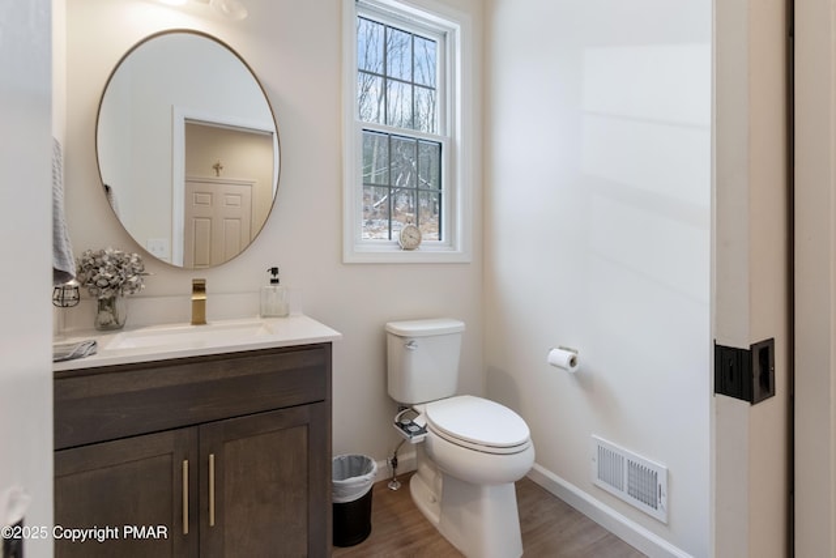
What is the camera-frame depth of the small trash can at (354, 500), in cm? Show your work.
Edges: (354, 454), (351, 546)
Actual span parallel to the image plane ≈ 36.8 cm
Span in the image = √((354 − 351)² + (546 − 454)²) = 92 px
Focal length ≈ 390 px
Depth = focal length × actual span / span in the image = 390 × 36.8 / 92 = 156.0 cm
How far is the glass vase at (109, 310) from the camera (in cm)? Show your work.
Edges: (111, 295), (111, 330)
Actual span parallel to the image plane ≈ 12.3 cm
Span in the image = 330 − 295 = 35 px
Depth = focal length × actual span / span in the image = 390 × 12.3 / 35 = 137.1 cm
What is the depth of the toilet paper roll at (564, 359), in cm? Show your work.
Edges: (546, 359), (578, 359)
Actual span parallel to the image plane ≈ 14.3 cm
Span in the image = 578 − 546 = 32 px
Depth = focal length × actual span / span in the image = 390 × 14.3 / 32 = 174.3 cm
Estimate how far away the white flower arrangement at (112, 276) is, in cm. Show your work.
Edges: (76, 273), (148, 273)
Actual span parallel to the image plane ≈ 24.8 cm
Span in the image = 148 − 76 = 72 px
Depth = focal length × actual span / span in the image = 390 × 24.8 / 72 = 134.3 cm
